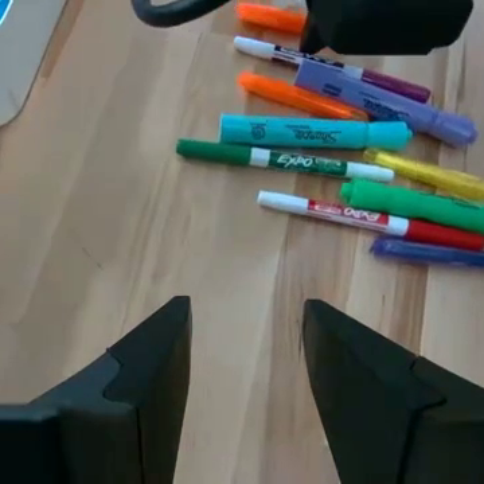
If this photo were flipped horizontally, which side would the red marker seen at (417, 230) be on, left or right? Answer: Left.
If a perception system reported the yellow marker seen at (456, 182)'s side relative to the gripper in the camera view with left and right swapped by a bug, which side would it report, left or right? Answer: Left.
If the arm picks up the orange marker seen at (264, 86) and sets it down on the yellow marker seen at (456, 182), is its sideways motion in the image leftward? Answer: No.
Putting the red marker seen at (417, 230) into the spot the blue marker seen at (246, 129) currently occupies means moving it which way in the image, left or right? Answer: Left.
